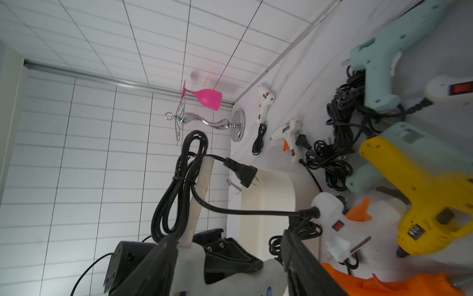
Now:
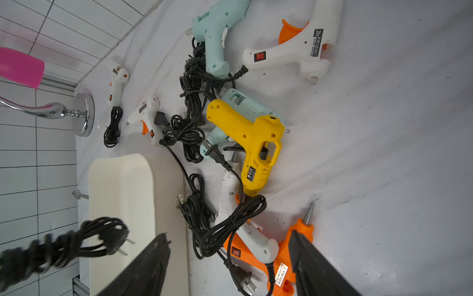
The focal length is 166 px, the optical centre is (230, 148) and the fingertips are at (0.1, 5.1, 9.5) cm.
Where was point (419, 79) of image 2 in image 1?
out of view
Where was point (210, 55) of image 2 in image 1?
[373, 89]
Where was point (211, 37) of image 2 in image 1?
[376, 67]
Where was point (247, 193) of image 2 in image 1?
[404, 249]
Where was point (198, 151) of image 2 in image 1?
[342, 181]
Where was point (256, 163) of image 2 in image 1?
[428, 225]
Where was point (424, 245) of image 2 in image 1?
out of view
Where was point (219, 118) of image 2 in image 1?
[377, 158]
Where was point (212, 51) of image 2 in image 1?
[376, 84]
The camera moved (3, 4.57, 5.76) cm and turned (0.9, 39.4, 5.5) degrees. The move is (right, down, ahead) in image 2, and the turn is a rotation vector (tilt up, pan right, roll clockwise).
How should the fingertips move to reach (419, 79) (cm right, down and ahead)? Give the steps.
Match in image 1: out of view, so can't triangulate
Depth ≈ 16.6 cm
Right of the camera ≈ 19.0 cm
Down from the camera ≈ -6.4 cm
Offset = (right, down, depth) - fingertips = (19.0, -6.4, 16.6) - (0.1, 5.1, 9.5) = (18.9, -11.5, 7.1) cm
Between the fingers? no
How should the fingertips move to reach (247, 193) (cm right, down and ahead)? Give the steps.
Match in image 1: (404, 249)
Lens distortion: small, but non-square pixels can throw off triangulation
Depth ≈ 23.3 cm
Right of the camera ≈ 2.4 cm
Down from the camera ≈ 6.0 cm
Offset = (right, down, depth) - fingertips = (2.4, 6.0, 23.3) - (0.1, 5.1, 9.5) = (2.3, 0.9, 13.8) cm
Between the fingers? no
